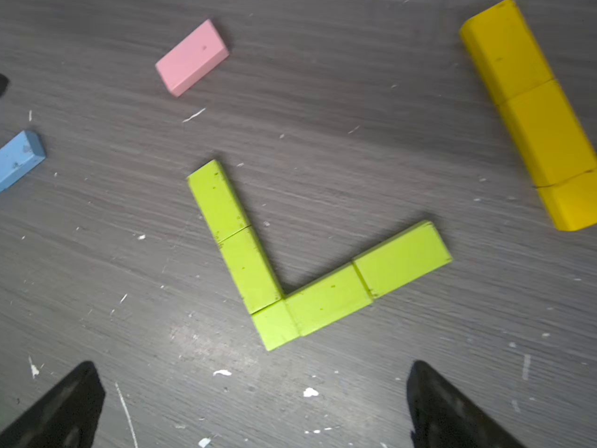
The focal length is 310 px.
(1) Robot, how far are your fingertips from the light blue block at pixel x=19, y=155? I need it in cm. Leave out the unit.
Solution: 34.5
(2) If the hand keeps moving straight where it points, how far until the fingertips are level with the pink block at pixel x=201, y=52? I need it in cm. Leave out the unit.
Solution: 23.0
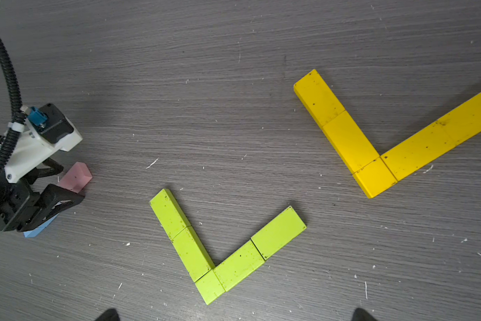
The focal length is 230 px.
(3) Robot, how far are your fingertips from the pink block? I need it in cm. Leave out the unit.
Solution: 39.7
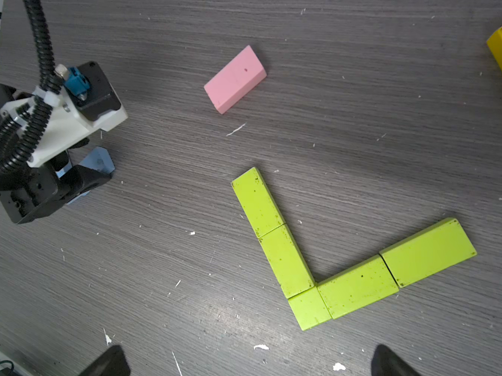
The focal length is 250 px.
(4) Robot, how far are your fingertips from the pink block? I need it in cm. Leave out the unit.
Solution: 23.7
